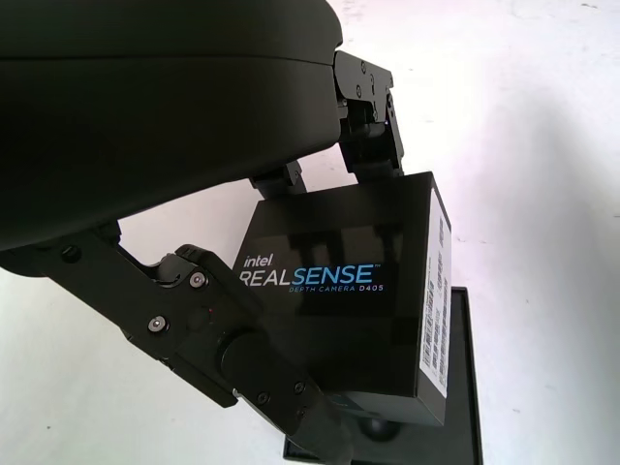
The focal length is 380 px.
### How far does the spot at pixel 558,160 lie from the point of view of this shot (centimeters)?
24.5 cm

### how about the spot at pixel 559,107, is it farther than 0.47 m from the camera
no

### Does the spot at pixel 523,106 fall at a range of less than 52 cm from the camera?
yes

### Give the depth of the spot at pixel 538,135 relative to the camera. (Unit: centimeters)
25.3 cm

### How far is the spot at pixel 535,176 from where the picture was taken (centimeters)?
24.5 cm

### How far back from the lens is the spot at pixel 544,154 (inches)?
9.8 in

